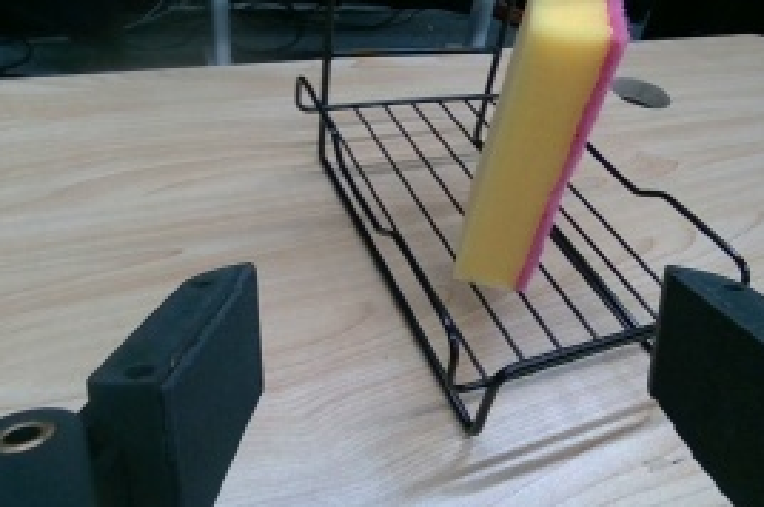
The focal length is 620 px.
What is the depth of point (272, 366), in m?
0.254
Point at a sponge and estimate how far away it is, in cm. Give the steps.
Location: (574, 35)
Endpoints: (496, 113), (586, 139)
Span in pixels = √((586 - 496)² + (139 - 113)²) = 94 px
Actual span ≈ 3.1 cm
Depth = focal length · actual span / span in pixels = 620 · 3.1 / 94 = 20.4 cm
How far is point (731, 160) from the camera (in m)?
0.438
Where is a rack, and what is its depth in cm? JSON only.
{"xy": [400, 143], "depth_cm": 38.6}
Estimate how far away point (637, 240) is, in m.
0.353
